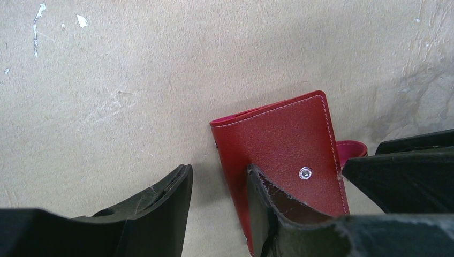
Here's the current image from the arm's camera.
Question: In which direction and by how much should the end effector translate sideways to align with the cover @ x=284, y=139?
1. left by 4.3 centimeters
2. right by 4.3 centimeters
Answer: 2

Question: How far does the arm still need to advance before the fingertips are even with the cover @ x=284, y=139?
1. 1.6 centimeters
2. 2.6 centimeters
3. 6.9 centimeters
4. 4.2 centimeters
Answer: 1

